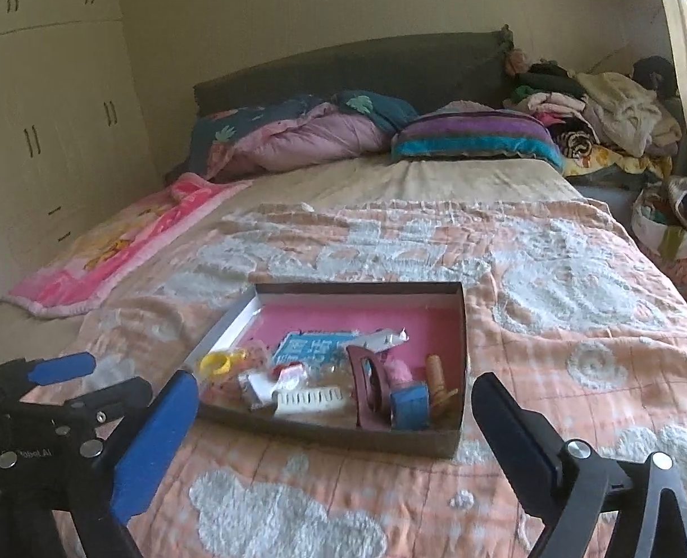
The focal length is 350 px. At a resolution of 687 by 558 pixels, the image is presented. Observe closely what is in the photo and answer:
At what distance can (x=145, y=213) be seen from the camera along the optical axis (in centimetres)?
129.3

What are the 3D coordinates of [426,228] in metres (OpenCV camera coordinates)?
(0.166, -0.102, 0.675)

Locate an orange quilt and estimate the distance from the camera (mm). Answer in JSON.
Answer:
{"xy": [591, 418], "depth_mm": 243}

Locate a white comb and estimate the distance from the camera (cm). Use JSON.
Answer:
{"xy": [310, 398], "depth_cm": 29.5}

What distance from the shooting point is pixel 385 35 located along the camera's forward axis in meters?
1.81

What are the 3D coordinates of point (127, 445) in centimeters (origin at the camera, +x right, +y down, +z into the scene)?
(-5.4, 4.2, 6.7)

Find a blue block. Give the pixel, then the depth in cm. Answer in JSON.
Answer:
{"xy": [414, 407], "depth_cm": 27.1}

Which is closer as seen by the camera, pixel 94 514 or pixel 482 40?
pixel 94 514

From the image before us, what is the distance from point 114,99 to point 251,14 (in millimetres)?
1323

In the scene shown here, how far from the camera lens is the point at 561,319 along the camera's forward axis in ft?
1.21

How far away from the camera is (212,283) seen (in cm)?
61.1

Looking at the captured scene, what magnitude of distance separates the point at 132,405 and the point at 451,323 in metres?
0.35

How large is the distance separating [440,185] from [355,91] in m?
0.72

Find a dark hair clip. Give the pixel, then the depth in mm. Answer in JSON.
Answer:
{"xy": [366, 379], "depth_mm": 309}

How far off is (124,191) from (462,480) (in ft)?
9.87

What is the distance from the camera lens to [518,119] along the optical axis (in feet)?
3.50

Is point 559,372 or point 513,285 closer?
point 559,372

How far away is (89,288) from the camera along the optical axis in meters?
0.68

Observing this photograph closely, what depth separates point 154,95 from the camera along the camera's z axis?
231.9 centimetres

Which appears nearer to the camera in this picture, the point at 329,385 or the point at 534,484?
the point at 534,484

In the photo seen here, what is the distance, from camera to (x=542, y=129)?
3.474 feet
